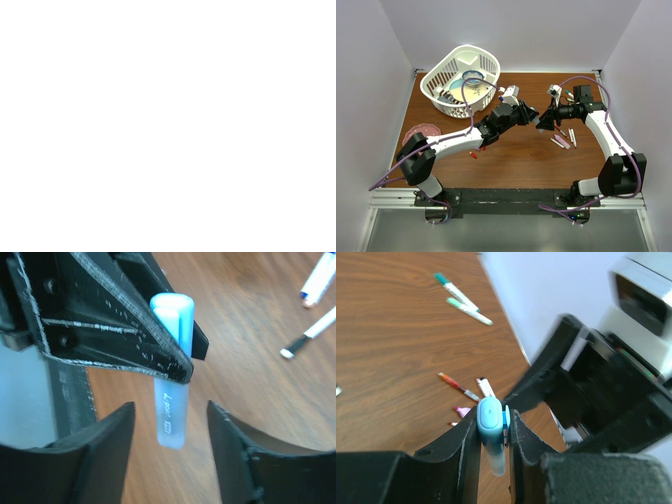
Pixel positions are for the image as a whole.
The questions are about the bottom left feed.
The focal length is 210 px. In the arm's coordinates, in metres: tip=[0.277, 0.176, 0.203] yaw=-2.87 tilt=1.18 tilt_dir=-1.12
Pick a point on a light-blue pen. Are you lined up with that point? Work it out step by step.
Light-blue pen: at (172, 404)
Where the gripper would land if it went straight down: (170, 406)
Error right in the picture: about 0.010 m
Error up in the picture: about -0.002 m
Picture right, in the arm's axes = (cos(yaw), sin(yaw)) = (cos(-2.87), sin(-2.87)) = (-0.963, -0.268)
Picture up, in the arm's axes = (-sin(yaw), cos(yaw)) = (0.268, -0.963)
Move = error right * picture right + error up * picture up = 0.010 * (-0.963, -0.268) + (-0.002) * (0.268, -0.963) = (-0.010, -0.001) m
Target = tip + move = (0.277, 0.176) + (-0.010, -0.001) = (0.267, 0.175) m
Distance to move = sqrt((-0.010)^2 + (-0.001)^2) = 0.010 m
Lined up (within 0.02 m)? 0.010 < 0.02, so yes
